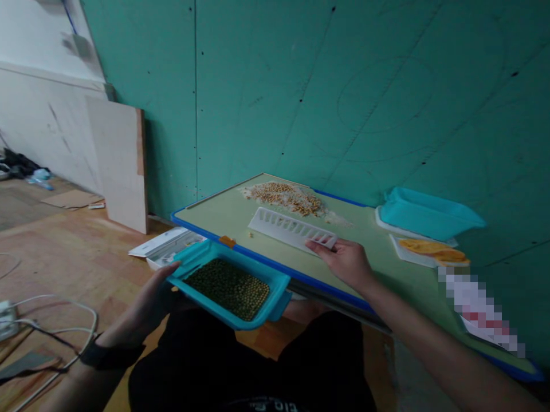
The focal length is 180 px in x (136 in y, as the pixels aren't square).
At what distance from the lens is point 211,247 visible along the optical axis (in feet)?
1.26

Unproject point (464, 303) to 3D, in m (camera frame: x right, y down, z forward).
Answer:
(0.351, 0.239, 0.356)

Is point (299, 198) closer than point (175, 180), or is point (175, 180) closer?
point (299, 198)

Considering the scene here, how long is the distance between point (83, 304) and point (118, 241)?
1.494ft

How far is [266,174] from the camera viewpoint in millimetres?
714

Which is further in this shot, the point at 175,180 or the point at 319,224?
the point at 175,180

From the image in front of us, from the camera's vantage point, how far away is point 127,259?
3.302ft

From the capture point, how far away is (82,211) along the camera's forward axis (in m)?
1.27

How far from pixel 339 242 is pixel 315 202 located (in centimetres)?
27.6

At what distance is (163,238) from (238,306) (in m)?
0.98

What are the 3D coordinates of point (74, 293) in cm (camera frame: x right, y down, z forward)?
(-98.1, 56.9, 82.2)

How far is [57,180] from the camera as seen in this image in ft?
5.18

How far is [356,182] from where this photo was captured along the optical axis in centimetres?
61.4

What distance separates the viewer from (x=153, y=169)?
1023mm

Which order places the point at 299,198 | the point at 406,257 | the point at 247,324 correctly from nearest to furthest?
the point at 247,324 → the point at 406,257 → the point at 299,198

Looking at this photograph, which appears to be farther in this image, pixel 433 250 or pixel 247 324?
pixel 433 250

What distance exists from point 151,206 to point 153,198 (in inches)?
5.57

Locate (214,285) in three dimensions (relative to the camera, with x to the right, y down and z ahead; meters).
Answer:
(-0.123, 0.214, 0.361)

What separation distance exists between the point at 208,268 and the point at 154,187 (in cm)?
103.3

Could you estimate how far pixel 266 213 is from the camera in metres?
0.30

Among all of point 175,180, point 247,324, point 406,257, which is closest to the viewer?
point 247,324

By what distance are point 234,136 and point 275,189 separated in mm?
345

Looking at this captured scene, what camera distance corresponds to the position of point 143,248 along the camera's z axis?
1.01m
